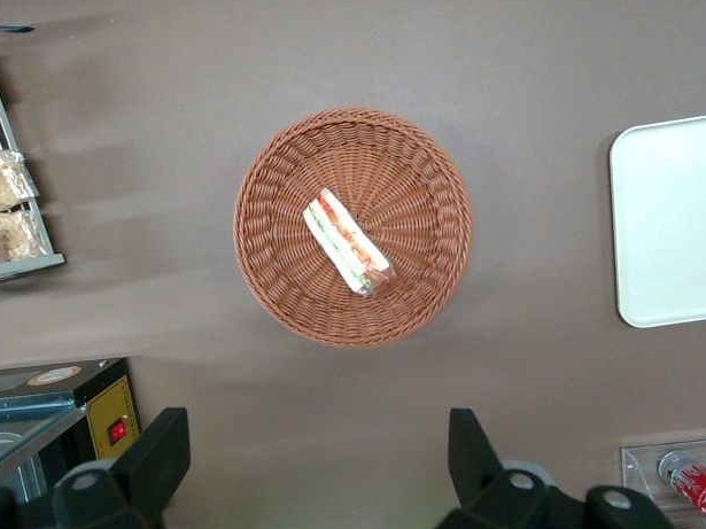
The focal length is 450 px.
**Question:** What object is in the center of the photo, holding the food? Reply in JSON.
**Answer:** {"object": "wicker basket"}

**Question:** What's the range from the camera to the sandwich near (x=347, y=241)? Measure in centimeters. Digits only.
**Answer:** 51.5

**Question:** Depth estimate for the cream tray near (x=672, y=222), please. Measure in centimeters. Digits only.
**Answer:** 58.2

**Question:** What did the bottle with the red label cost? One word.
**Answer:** Unknown

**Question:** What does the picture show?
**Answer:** A wrapped sandwich lies in a round wicker basket on a grey surface, with a pale tray, a bottle, a black and yellow appliance and dark gripper fingers around the edges.

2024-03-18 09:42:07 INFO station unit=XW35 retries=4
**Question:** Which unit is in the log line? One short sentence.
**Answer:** The unit in the log line is XW35.

